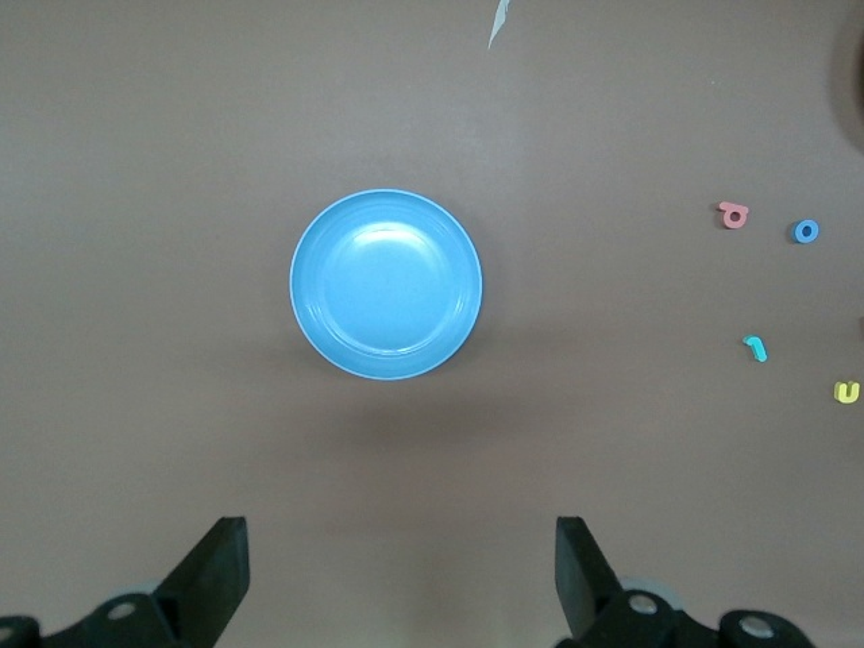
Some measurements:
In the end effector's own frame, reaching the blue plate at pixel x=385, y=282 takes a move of 4 centimeters to the left, 8 centimeters up and 40 centimeters forward.
